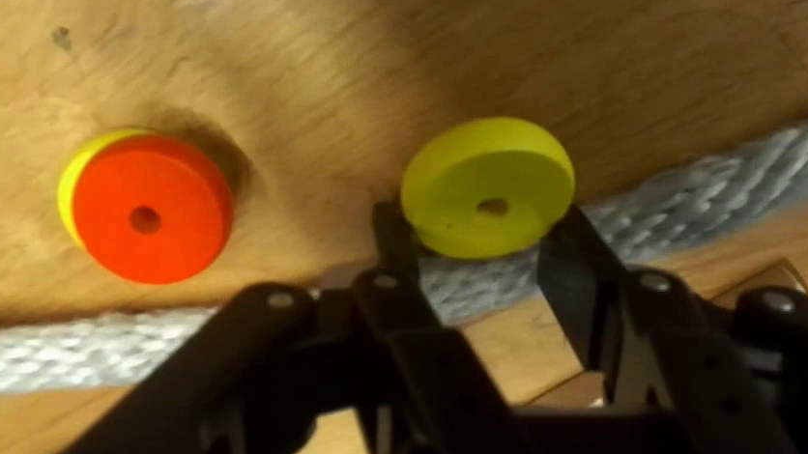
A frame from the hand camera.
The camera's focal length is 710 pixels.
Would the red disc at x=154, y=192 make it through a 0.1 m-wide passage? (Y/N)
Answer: Y
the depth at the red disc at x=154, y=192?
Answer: Approximately 6.2 in
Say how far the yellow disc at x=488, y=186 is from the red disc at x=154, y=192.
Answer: Approximately 2.9 in
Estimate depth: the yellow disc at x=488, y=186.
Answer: Approximately 5.9 in
